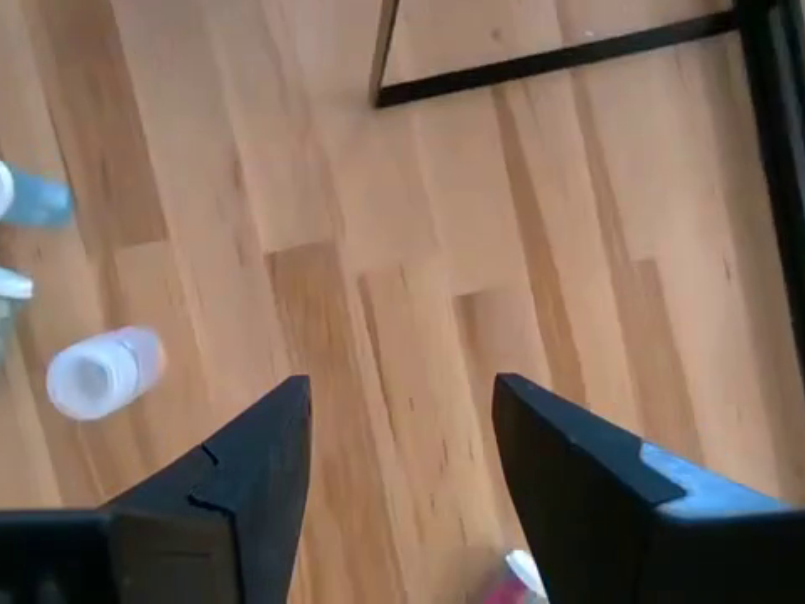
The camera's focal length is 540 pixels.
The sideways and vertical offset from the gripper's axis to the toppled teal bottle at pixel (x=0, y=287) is 178 mm to the left and 26 mm down.
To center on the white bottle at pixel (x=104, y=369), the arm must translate left.
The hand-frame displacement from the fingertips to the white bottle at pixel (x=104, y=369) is 114 mm to the left, 46 mm down and 98 mm forward.
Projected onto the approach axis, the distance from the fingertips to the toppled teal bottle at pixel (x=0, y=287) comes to 140 mm.
